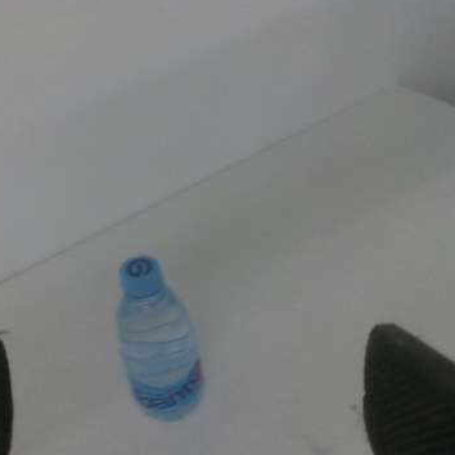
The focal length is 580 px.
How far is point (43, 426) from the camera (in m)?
0.532
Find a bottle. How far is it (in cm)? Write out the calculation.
Position in the image: (158, 339)
Endpoints: (121, 347), (193, 329)
Size in the image = sqrt((193 - 121)^2 + (347 - 329)^2) = 74 px
Physical size: about 6.0 cm
Distance from the camera = focal length * physical size / size in the image = 580 * 6.0 / 74 = 47.0 cm
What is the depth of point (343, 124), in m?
0.824
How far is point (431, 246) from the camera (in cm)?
62.2
